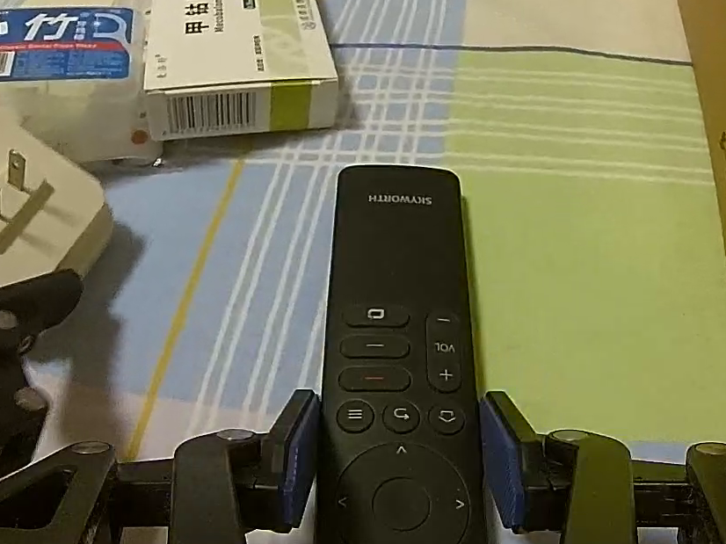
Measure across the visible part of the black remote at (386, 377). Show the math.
Actual span ≈ 3.4 cm
Edge pixels: (323, 377), (474, 377)
Span in the image = 474 − 323 = 151 px
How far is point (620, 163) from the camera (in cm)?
22.5
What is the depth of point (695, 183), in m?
0.217
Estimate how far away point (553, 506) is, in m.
0.093
